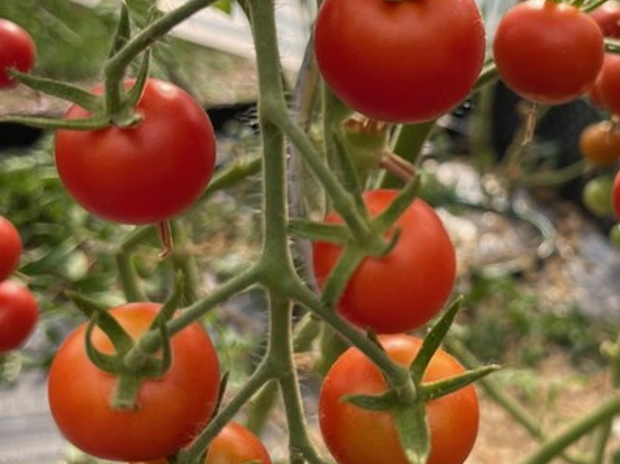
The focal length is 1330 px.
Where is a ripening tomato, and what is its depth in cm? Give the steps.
Pixel: (153, 397)
Opposite edges: (50, 405), (219, 378)
Apparent span = √((219 − 50)² + (405 − 378)²) = 171 px
True span ≈ 3.1 cm
Depth = focal length × true span / apparent span = 1330 × 3.1 / 171 = 24.1 cm
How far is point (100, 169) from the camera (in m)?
0.239
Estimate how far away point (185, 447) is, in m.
0.247
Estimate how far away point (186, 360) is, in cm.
24.2
